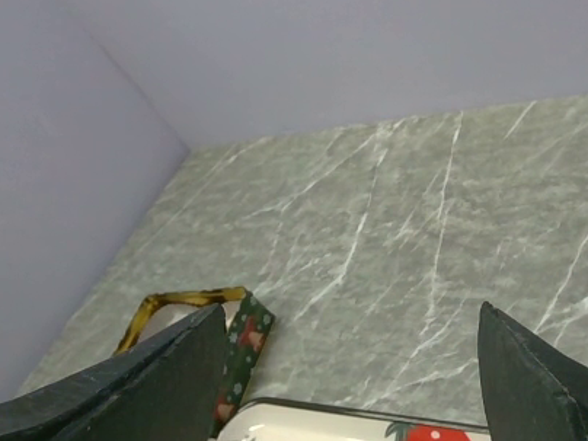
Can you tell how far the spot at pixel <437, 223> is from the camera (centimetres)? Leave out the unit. 59.3
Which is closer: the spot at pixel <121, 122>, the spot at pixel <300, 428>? spot at pixel <300, 428>
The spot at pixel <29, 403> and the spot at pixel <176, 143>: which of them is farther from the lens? spot at pixel <176, 143>
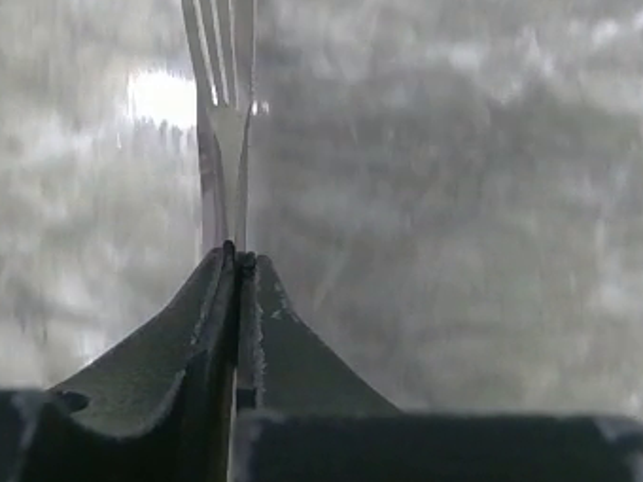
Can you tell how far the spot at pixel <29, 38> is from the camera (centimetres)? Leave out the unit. 18.2
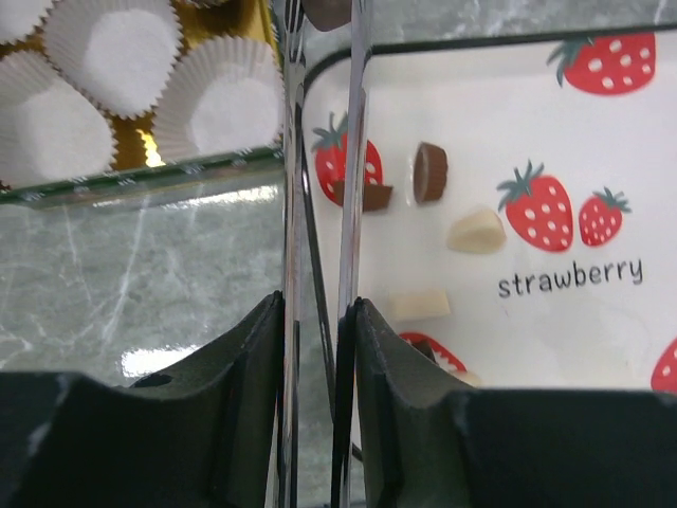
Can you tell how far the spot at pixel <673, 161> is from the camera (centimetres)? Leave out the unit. 29.0
